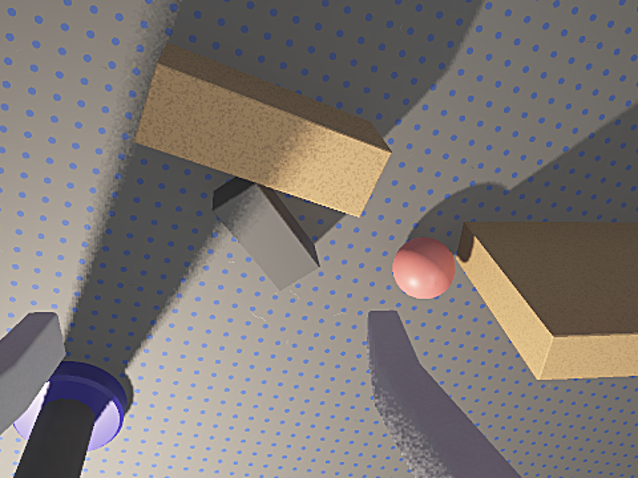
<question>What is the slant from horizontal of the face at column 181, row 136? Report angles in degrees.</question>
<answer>0</answer>
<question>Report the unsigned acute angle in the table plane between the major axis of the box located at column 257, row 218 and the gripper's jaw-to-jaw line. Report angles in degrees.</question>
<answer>58</answer>
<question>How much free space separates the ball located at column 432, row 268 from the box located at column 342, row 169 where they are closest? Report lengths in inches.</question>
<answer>3</answer>
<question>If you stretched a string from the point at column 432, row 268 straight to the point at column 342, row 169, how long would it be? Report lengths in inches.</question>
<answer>5</answer>
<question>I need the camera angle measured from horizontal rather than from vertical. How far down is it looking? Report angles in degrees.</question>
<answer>60</answer>
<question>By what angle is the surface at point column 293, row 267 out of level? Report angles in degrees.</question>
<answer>0</answer>
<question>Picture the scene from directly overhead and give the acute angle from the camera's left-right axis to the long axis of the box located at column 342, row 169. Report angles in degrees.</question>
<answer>23</answer>
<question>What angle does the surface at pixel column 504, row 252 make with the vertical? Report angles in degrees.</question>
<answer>0</answer>
